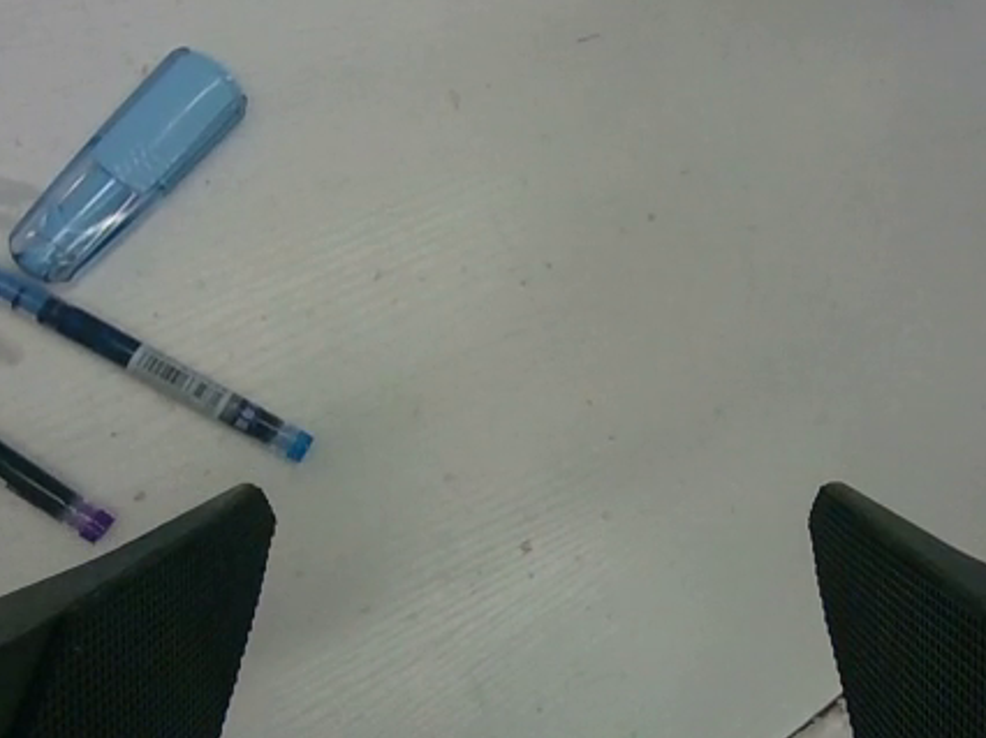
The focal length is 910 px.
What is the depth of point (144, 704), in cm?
10.8
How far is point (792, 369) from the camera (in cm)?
36.4
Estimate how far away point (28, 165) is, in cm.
26.6
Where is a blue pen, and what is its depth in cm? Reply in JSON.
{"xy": [160, 371], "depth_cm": 26.6}
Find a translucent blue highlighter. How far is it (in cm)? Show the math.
Position in the image: (186, 105)
Edges: (23, 268), (223, 69)
Size in the image = √((223 − 23)² + (268 − 69)²) = 282 px
Physical size ≈ 8.4 cm
Distance from the camera = focal length × physical size ÷ size in the image = 910 × 8.4 ÷ 282 = 27.1 cm
